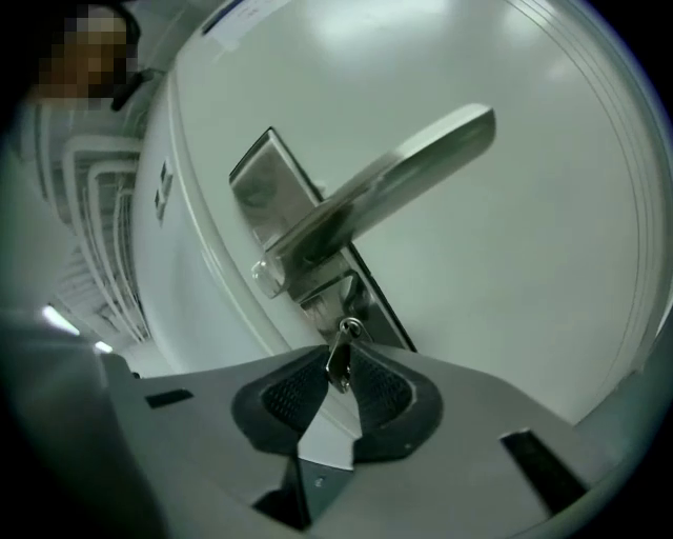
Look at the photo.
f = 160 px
**how far apart the surface at x=455, y=333 and the surface at x=256, y=178
Answer in m. Number only.**
0.241

**how far apart the surface at x=469, y=177 and the surface at x=461, y=271
Answer in m. Number only.**
0.075

**how far apart the surface at x=402, y=228 and the surface at x=361, y=264
Answer in m. Number only.**
0.044

**What's the range from the camera to the surface at x=361, y=264 in m? Number only.**
0.131

